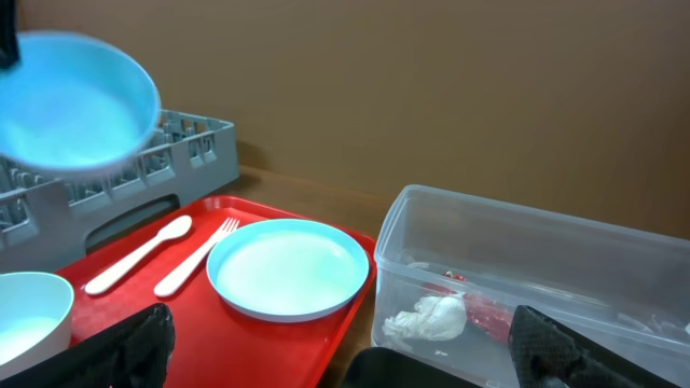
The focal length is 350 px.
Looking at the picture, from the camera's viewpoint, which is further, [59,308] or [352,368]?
[59,308]

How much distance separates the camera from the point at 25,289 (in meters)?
0.300

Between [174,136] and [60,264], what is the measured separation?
37.0 cm

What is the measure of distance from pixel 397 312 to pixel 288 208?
314 millimetres

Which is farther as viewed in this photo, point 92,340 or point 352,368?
point 352,368

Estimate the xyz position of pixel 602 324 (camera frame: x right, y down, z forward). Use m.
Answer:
(0.176, 0.089, 0.234)

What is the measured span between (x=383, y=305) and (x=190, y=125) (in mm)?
554

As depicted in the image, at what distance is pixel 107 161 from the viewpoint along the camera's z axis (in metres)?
0.274

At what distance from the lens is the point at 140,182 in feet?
1.535

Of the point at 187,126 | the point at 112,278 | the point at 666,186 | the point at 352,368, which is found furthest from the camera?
the point at 187,126

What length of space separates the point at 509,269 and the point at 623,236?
4.72 inches

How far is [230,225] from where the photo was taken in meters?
0.486

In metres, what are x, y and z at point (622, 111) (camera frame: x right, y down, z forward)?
(0.382, -0.110, 0.470)

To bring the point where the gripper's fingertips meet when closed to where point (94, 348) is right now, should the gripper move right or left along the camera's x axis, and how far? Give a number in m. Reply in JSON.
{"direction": "left", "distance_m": 0.048}

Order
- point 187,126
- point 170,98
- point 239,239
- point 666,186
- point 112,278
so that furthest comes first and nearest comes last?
point 170,98 → point 187,126 → point 666,186 → point 239,239 → point 112,278

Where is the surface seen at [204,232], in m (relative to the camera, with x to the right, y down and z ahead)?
(-0.186, 0.053, 0.473)

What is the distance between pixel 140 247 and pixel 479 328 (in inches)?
15.44

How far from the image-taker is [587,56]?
0.462 meters

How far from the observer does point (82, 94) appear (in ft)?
0.975

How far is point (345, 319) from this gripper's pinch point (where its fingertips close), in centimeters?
25.9

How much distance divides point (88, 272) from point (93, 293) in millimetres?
44

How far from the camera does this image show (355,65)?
1.892 feet

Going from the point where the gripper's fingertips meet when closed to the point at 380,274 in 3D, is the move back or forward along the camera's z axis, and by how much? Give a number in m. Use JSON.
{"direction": "forward", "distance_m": 0.187}

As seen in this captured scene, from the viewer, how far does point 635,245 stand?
0.365 meters

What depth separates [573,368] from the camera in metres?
0.070

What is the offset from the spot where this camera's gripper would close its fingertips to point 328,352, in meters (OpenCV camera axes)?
(-0.011, 0.104, 0.207)

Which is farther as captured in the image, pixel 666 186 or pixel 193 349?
pixel 666 186
